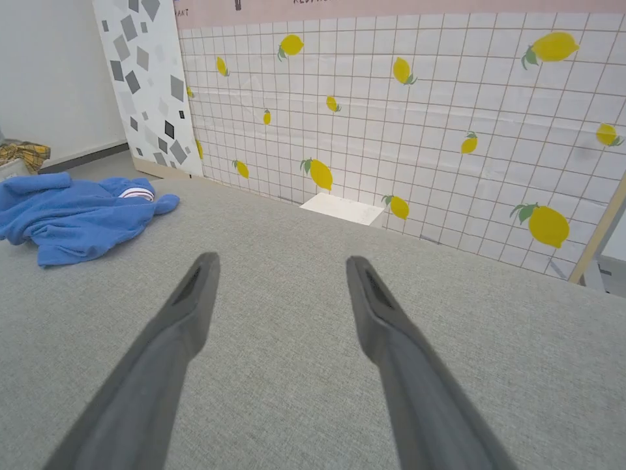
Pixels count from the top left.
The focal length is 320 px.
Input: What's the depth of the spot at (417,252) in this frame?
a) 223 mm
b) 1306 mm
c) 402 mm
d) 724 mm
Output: c
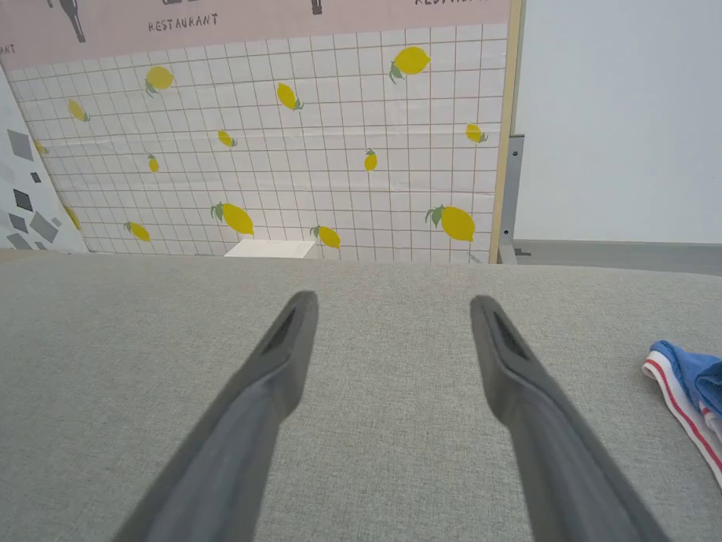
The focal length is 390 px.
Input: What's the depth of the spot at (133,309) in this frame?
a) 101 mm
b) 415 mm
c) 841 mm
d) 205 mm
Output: b
